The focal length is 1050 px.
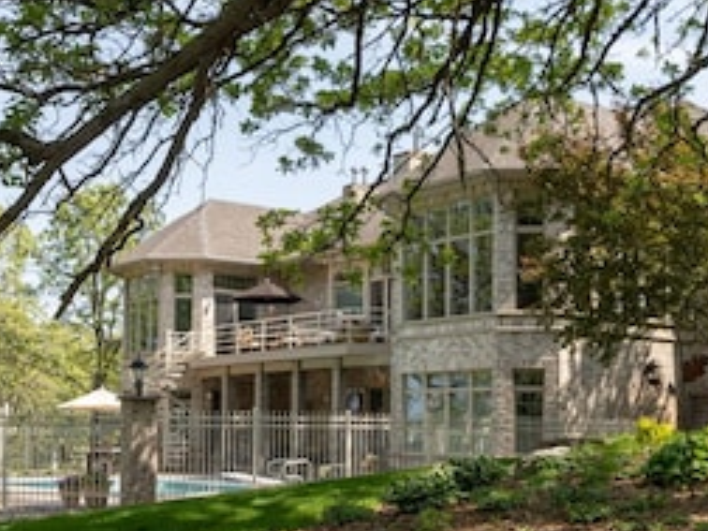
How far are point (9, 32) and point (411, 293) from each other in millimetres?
18378

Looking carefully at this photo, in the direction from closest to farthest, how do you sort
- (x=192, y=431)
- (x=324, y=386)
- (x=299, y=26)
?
(x=299, y=26), (x=192, y=431), (x=324, y=386)

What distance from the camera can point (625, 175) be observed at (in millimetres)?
17070

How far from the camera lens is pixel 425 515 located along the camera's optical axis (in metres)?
8.47

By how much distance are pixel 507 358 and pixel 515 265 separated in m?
2.09

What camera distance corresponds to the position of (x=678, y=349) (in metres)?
24.0

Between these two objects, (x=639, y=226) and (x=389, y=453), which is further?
(x=389, y=453)

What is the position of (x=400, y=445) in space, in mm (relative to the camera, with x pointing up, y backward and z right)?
(-3961, -22903, 1038)

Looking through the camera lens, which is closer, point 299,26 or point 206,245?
point 299,26

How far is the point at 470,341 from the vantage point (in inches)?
935

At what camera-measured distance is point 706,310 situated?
1788cm

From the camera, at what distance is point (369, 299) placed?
29.7m

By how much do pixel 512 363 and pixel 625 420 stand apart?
2.78 metres

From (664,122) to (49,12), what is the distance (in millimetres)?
6950

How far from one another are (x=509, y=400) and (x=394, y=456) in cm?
309

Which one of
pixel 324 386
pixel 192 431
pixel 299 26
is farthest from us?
pixel 324 386

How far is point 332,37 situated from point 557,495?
4.68 meters

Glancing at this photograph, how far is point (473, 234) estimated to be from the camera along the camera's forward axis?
24357 millimetres

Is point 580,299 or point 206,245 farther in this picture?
point 206,245

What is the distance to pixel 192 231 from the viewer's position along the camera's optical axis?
1409 inches

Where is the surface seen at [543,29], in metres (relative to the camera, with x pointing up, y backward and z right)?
(2.48, -11.19, 2.02)

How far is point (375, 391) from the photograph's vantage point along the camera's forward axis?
3023 cm

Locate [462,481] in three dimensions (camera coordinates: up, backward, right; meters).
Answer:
(-1.99, -9.51, 1.00)
